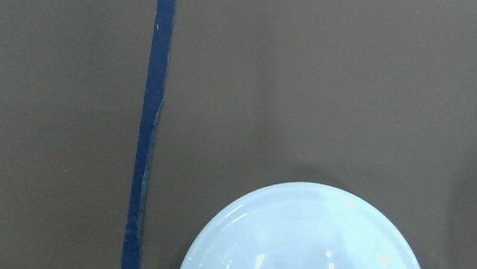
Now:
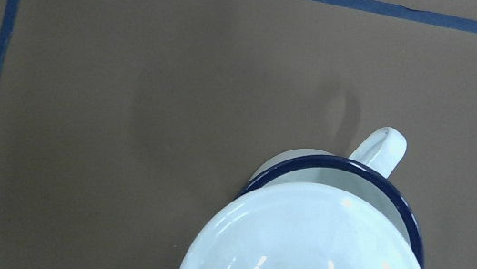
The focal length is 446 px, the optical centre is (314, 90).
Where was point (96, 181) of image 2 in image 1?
hidden
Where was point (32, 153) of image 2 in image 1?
hidden
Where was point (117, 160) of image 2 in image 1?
hidden
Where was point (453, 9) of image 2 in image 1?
out of view
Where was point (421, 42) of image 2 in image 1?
out of view
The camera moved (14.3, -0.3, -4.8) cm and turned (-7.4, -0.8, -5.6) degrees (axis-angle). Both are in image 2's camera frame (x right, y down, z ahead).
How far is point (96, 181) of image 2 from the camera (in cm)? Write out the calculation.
Match in image 1: hidden, so can't triangulate
Depth by eye ≈ 31.4 cm
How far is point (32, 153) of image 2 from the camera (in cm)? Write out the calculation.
Match in image 1: hidden, so can't triangulate
Depth by eye ≈ 31.3 cm
